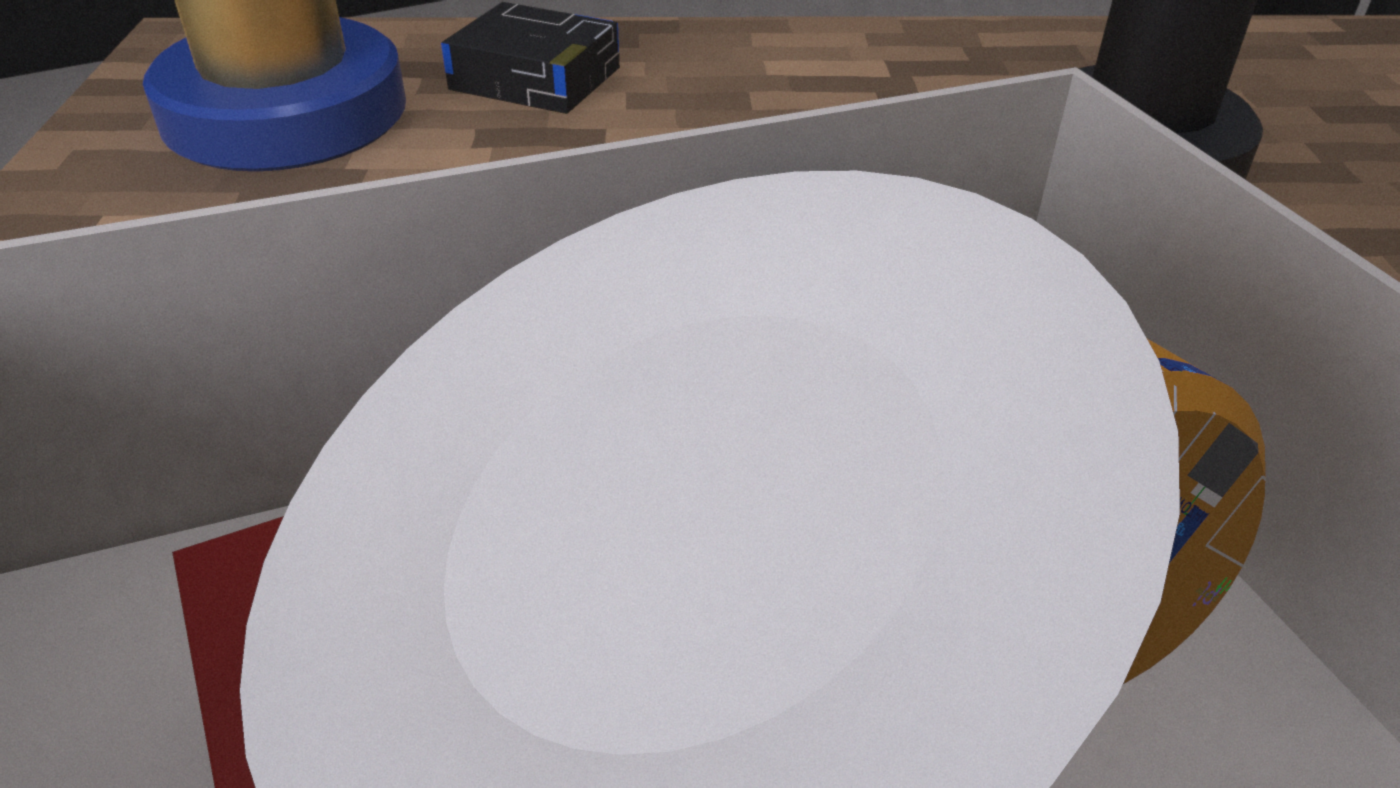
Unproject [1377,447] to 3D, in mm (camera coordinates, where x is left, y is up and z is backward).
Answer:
(-187, -15, -296)

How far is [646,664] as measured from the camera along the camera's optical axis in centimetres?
20.9

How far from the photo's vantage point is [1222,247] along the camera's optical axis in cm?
33.3

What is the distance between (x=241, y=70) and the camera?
0.55m

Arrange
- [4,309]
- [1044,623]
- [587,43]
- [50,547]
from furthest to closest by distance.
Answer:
[587,43] > [50,547] > [4,309] > [1044,623]

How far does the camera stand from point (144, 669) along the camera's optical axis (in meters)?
0.33

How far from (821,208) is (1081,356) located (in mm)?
86

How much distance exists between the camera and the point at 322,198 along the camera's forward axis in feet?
1.02

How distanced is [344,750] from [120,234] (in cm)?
17.0

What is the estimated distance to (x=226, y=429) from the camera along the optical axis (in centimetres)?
34.8

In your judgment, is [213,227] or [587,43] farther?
[587,43]

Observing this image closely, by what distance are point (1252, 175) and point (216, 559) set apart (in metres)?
0.54

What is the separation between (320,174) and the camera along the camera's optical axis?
1.840 ft

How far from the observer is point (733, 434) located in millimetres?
242

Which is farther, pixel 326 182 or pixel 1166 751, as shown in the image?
pixel 326 182

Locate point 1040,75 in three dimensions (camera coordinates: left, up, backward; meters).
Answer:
(-0.121, 0.113, -0.379)

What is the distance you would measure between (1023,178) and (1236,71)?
0.36 metres

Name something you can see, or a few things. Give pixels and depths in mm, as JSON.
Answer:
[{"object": "box", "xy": [532, 56], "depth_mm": 604}]
